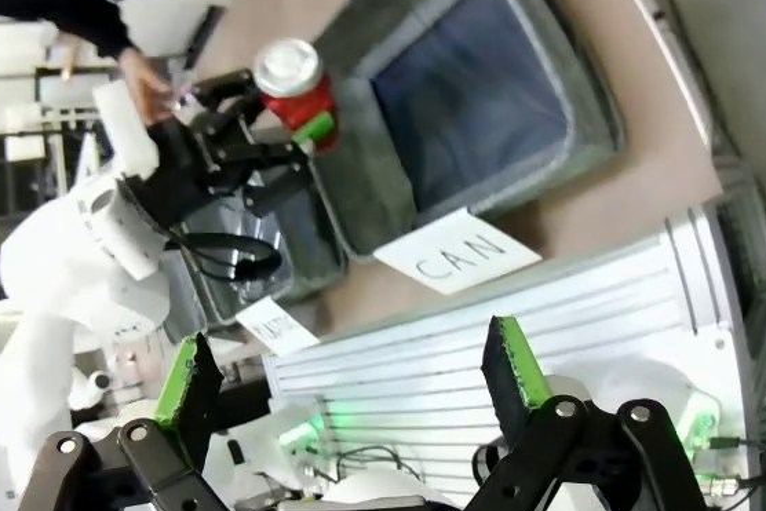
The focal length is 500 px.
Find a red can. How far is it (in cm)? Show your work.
Pixel: (290, 76)
Edge pixels: (264, 97), (324, 72)
Apparent span = √((324 − 264)² + (97 − 72)²) = 65 px
Physical span ≈ 5.0 cm
Distance = focal length × physical span / apparent span = 500 × 5.0 / 65 = 38.5 cm
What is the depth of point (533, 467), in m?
0.078
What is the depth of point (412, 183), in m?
0.537
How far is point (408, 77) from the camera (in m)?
0.520
